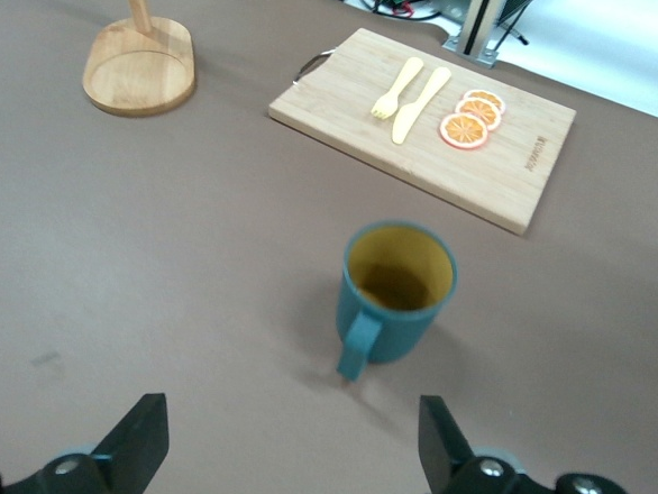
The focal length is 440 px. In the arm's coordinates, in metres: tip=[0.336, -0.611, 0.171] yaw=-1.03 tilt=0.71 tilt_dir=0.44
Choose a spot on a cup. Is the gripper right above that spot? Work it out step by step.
Cup: at (400, 268)
Spot straight below the gripper: (288, 489)
Offset right in the picture: about 0.091 m
Offset up in the picture: about 0.162 m
Picture right, in the arm's axes = (cos(yaw), sin(yaw)) = (cos(-1.03), sin(-1.03)) = (0.515, -0.857)
Picture up, in the arm's axes = (-sin(yaw), cos(yaw)) = (0.857, 0.515)
Move = offset right * picture right + offset up * picture up = 0.091 * (0.515, -0.857) + 0.162 * (0.857, 0.515) = (0.186, 0.005) m
Goal = tip + move = (0.336, -0.611) + (0.186, 0.005) = (0.522, -0.606) m
Length of the move = sqrt(0.186^2 + 0.005^2) = 0.186 m
Lined up (within 0.02 m)? 0.186 >= 0.02, so no
